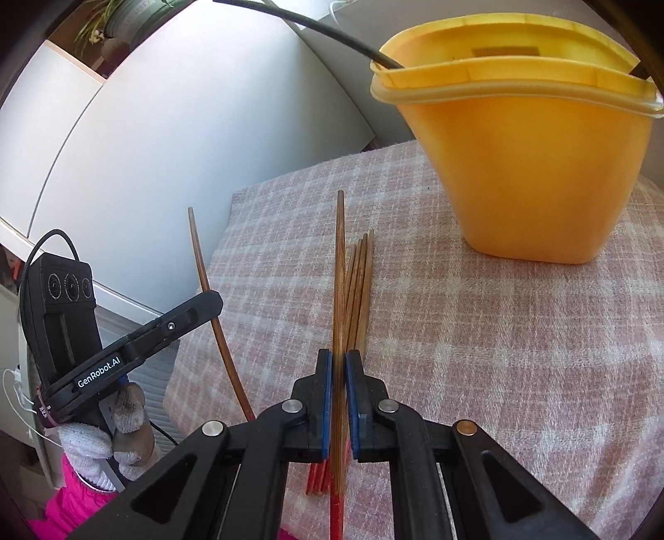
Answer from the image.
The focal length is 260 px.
Report the depth value at the spot at (175, 229). Measure in cm. Answer: 39.9 centimeters
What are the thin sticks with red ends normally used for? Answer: picking up food to eat
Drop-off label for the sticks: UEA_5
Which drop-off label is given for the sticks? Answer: UEA_5
Camera-to-spot at (318, 441) range in cm? Answer: 6.6 centimeters
Give me the depth of the spot at (517, 387). Measure in cm. Answer: 11.5 centimeters
Between the spot at (470, 252) and the container at (523, 166), how far is it in cm? Answer: 10.1 centimeters
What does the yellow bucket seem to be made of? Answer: plastic
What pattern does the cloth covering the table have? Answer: a plaid check
